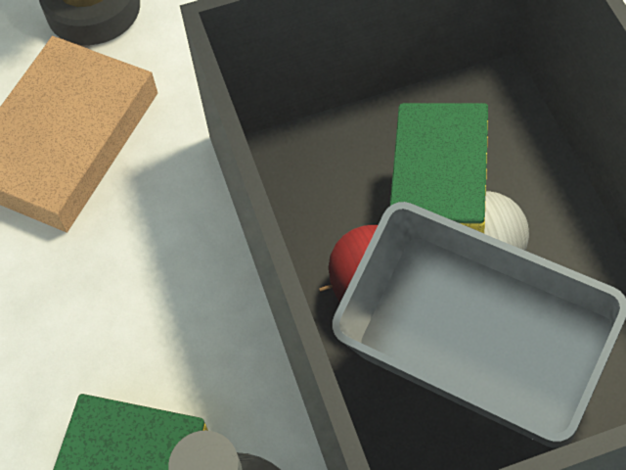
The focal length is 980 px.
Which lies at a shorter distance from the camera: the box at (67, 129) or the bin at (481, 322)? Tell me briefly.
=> The bin.
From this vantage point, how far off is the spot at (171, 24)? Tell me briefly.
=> About 926mm from the camera.
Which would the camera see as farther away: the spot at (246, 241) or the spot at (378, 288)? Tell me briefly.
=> I'd go with the spot at (246, 241).
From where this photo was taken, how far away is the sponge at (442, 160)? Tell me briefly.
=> It's roughly 735mm from the lens.
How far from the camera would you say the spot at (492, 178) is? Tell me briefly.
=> The depth is 829mm.
